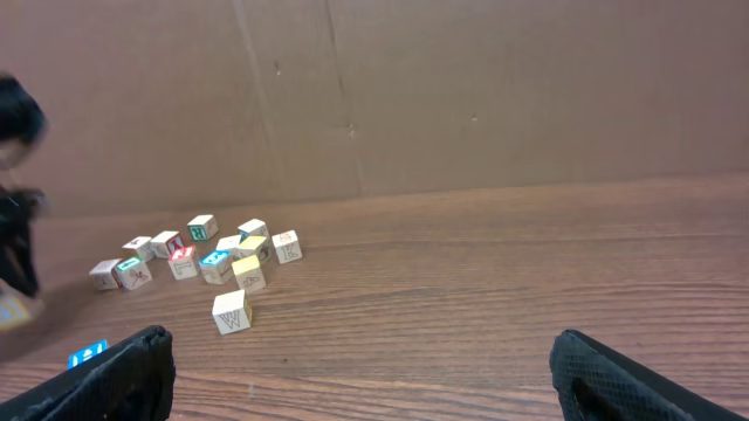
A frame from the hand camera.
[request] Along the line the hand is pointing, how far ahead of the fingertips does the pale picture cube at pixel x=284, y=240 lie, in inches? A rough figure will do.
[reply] 14 in
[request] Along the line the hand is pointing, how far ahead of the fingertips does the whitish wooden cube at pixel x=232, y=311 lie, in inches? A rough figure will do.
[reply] 9 in
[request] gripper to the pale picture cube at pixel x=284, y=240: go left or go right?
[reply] left
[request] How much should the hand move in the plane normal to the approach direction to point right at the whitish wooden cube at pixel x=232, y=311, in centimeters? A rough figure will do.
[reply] 14 cm left, 18 cm down
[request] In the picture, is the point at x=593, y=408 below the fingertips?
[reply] yes
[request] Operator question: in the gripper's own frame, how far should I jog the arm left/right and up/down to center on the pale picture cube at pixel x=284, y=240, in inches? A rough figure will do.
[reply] 5 in left, 7 in down
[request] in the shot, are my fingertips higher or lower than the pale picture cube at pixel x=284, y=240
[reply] lower
